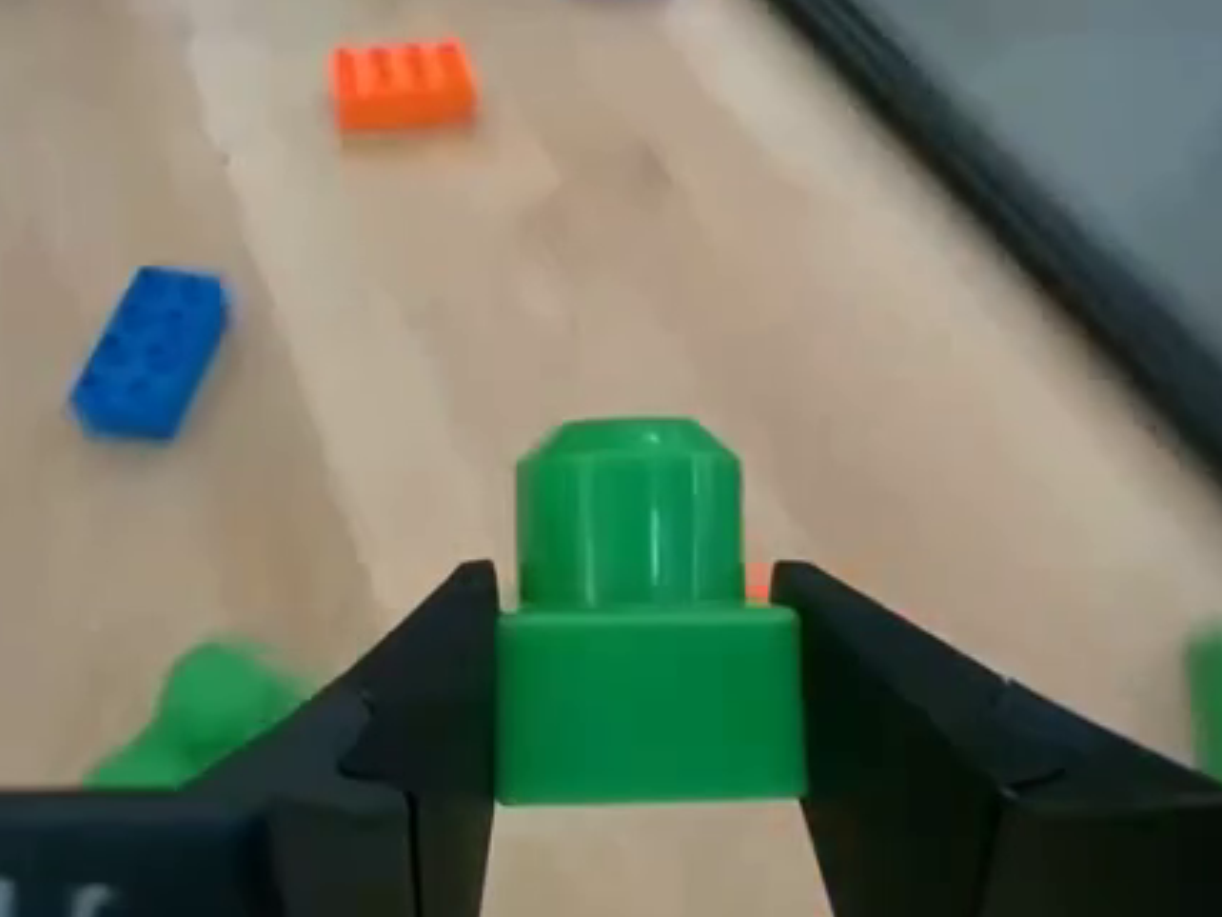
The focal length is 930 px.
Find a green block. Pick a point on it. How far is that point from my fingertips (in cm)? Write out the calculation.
Where the fingertips would meet: at (634, 602), depth ≈ 10.9 cm
Green block: at (626, 624), depth ≈ 9.1 cm
Forward = object depth − fingertip depth = 9.1 − 10.9 = -1.8 cm
Right of the fingertips ≈ -0.2 cm
Down from the fingertips ≈ -0.1 cm
Distance = √(forward² + right² + down²) = √((-1.8)² + (-0.2)² + (-0.1)²) = 1.8 cm
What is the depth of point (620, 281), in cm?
36.9
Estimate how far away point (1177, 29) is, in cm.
211.0
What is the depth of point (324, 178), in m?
0.39
